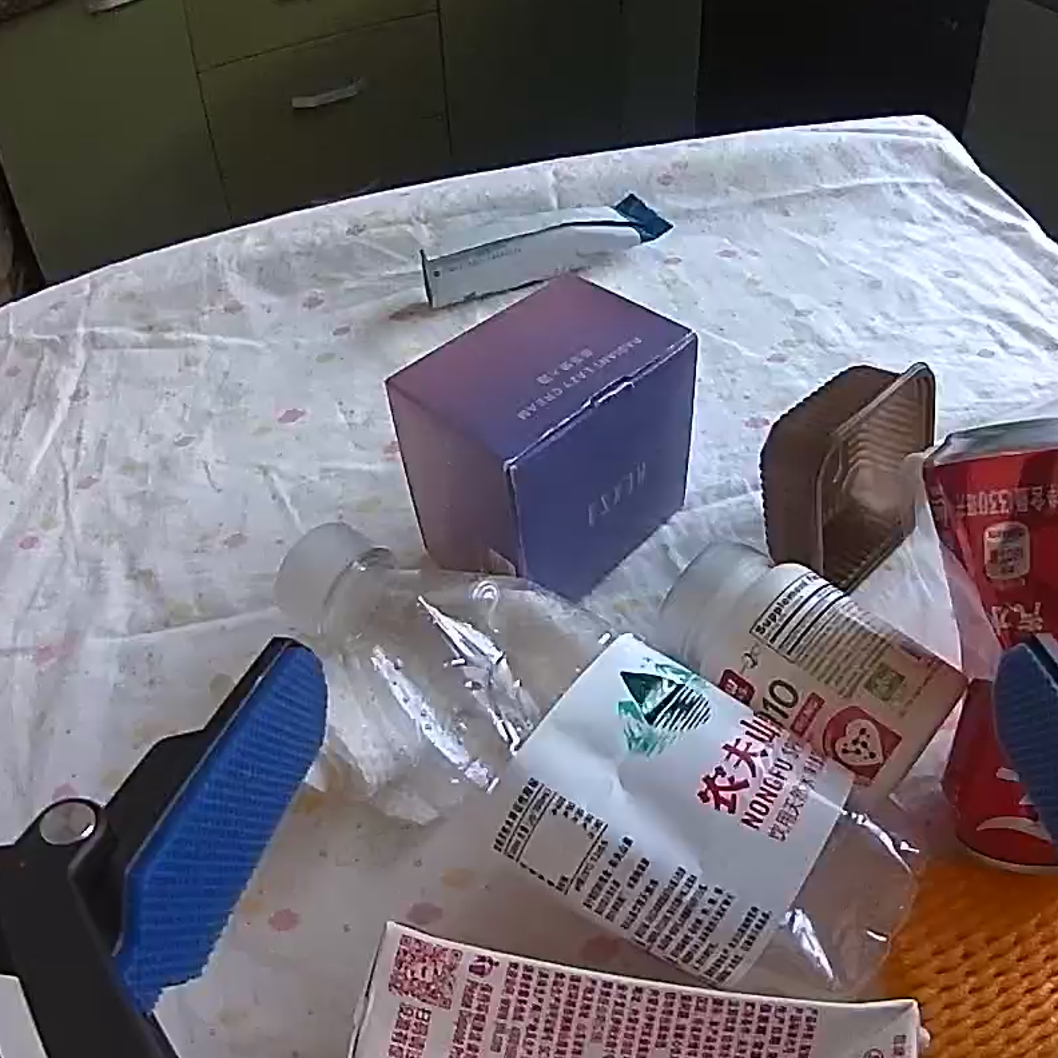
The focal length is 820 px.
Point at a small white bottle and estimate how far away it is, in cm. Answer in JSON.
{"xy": [816, 679], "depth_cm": 19.9}
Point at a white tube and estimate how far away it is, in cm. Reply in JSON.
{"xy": [522, 245], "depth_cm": 37.4}
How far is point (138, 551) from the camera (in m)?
0.266
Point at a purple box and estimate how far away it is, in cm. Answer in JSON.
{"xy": [551, 424], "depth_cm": 21.0}
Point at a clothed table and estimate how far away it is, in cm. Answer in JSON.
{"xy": [120, 480], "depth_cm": 29.1}
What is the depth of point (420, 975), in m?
0.134
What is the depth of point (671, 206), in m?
0.431
